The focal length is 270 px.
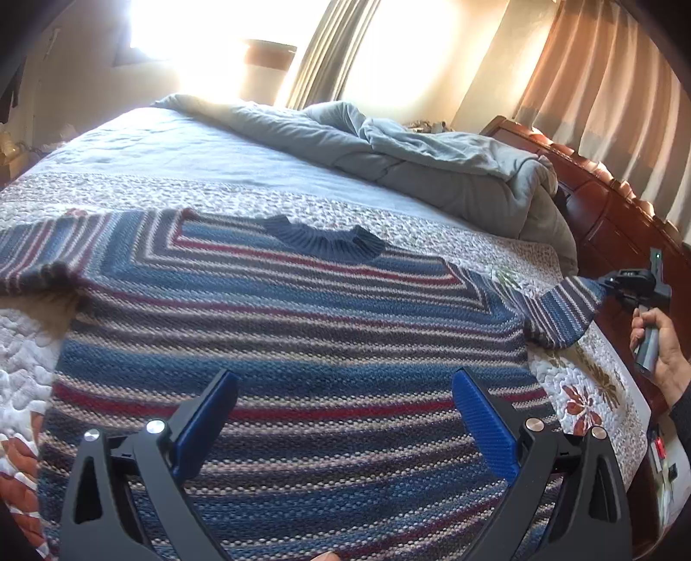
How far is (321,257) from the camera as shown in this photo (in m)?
0.340

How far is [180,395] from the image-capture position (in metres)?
0.145

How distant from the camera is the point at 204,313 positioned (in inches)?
8.01

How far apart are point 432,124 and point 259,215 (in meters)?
1.907

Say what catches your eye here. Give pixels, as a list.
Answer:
- dark wooden headboard (613, 216)

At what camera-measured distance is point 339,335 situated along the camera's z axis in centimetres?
24.1

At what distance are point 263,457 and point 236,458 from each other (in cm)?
1.7

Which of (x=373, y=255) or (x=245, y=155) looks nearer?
(x=373, y=255)

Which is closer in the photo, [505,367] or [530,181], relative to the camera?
[505,367]

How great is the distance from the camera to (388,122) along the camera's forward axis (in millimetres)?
907

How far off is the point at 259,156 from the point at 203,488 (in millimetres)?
796

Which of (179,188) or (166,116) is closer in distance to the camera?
(179,188)

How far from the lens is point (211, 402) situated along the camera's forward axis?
0.088 meters

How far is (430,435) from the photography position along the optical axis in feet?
0.612

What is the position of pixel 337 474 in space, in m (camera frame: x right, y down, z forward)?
(-0.005, 0.118, 0.146)

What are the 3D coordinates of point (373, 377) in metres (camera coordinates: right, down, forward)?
(0.024, 0.070, 0.217)

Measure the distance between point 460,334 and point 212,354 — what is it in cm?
27.1

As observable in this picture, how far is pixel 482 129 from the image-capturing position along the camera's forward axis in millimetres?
1415
